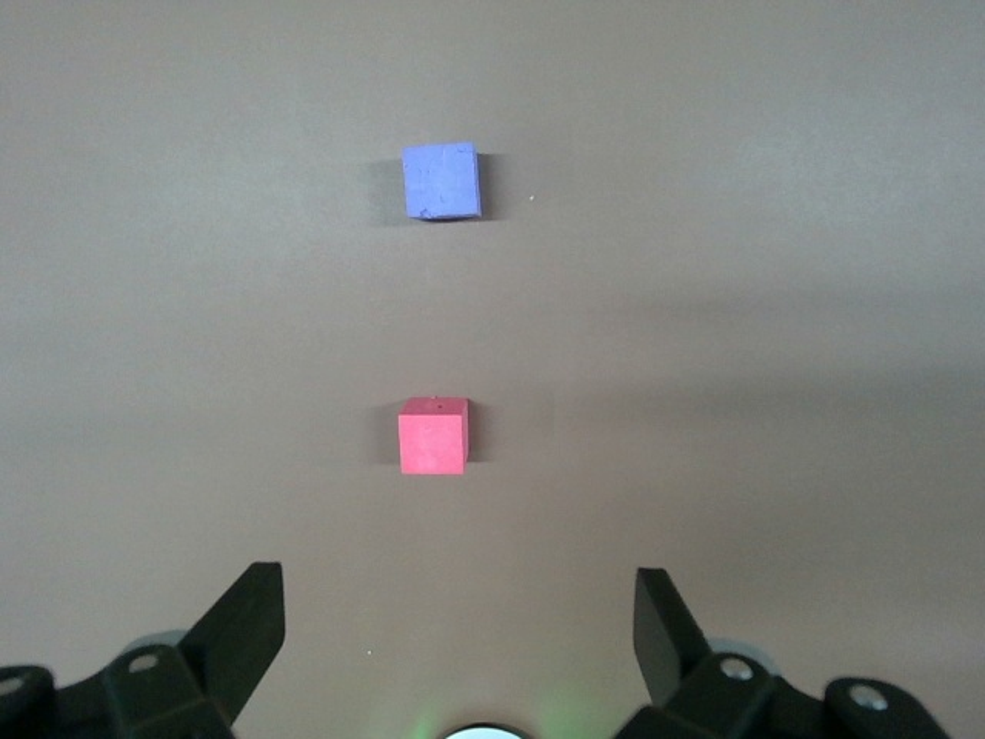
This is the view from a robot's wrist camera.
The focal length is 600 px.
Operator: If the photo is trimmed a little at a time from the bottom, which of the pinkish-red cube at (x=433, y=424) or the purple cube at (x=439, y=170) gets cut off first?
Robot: The pinkish-red cube.
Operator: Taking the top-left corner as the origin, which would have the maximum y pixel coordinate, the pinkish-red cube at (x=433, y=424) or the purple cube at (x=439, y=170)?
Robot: The pinkish-red cube.
